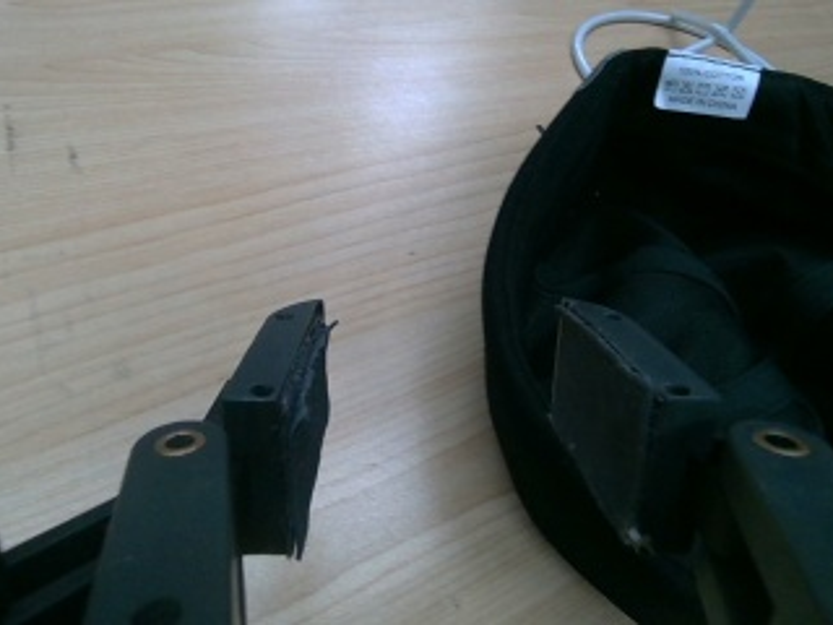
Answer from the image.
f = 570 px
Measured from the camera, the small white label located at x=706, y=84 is 19.2 cm away.
